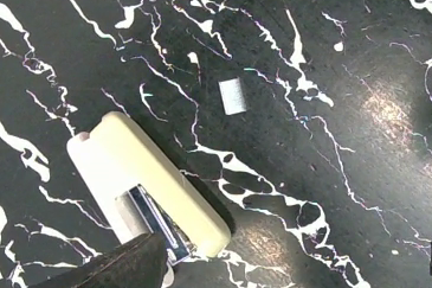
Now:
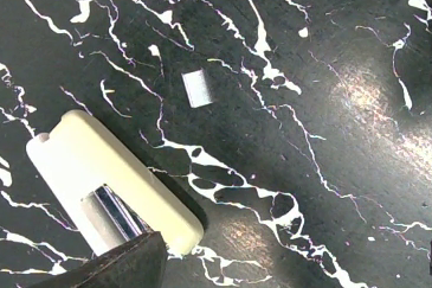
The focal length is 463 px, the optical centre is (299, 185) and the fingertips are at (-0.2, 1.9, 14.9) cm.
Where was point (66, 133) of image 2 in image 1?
[105, 133]
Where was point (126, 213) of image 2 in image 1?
[157, 214]
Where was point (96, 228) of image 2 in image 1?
[128, 226]
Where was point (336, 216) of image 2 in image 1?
[362, 227]
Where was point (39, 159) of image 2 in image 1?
[78, 157]
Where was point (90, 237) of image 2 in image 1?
[122, 235]
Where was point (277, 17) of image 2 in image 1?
[314, 30]
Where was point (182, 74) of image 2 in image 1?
[218, 81]
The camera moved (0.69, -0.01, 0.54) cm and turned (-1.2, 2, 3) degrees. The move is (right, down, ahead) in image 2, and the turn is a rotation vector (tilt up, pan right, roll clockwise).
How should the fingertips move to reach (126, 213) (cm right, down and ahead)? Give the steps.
Match in image 1: (157, 214)
Lens distortion: small
Corrected for the turn = (157, 214) rotated by (1.2, -2, -3) degrees = (141, 212)
Shift in x = 141 − 126 = 15 px
Pixels from centre = 141 − 299 = -158 px
Depth = (focal length × move right − pixels from centre × move ahead) ÷ shift = (463 × 0.69 − (-158) × 0.54) ÷ 15 = (319.47 − (-85.32)) ÷ 15 = 404.79 ÷ 15 = 27.0 cm
Right of the camera ≈ -10.2 cm
Down from the camera ≈ 1.6 cm
From the fingertips = (right, down, depth) − fingertips = (-10.2, 1.6, 27.0) − (-0.2, 1.9, 14.9) = (-10.0, -0.3, 12.1) cm
Between the fingers? no
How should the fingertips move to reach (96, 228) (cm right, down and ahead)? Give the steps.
Match in image 1: (128, 226)
Lens distortion: small
Corrected for the turn = (128, 226) rotated by (1.2, -2, -3) degrees = (112, 226)
Shift in x = 112 − 96 = 16 px
Pixels from centre = 112 − 299 = -187 px
Depth = (focal length × move right − pixels from centre × move ahead) ÷ shift = (463 × 0.69 − (-187) × 0.54) ÷ 16 = (319.47 − (-100.98)) ÷ 16 = 420.45 ÷ 16 = 26.3 cm
Right of the camera = (x − centre x) × depth ÷ focal length = (96 − 299) × 26.3 ÷ 463 = -11.5 cm
Down from the camera = (y − centre y) × depth ÷ focal length = (228 − 185) × 26.3 ÷ 463 = 2.4 cm
From the fingertips = (right, down, depth) − fingertips = (-11.5, 2.4, 26.3) − (-0.2, 1.9, 14.9) = (-11.3, 0.5, 11.4) cm
Between the fingers? no
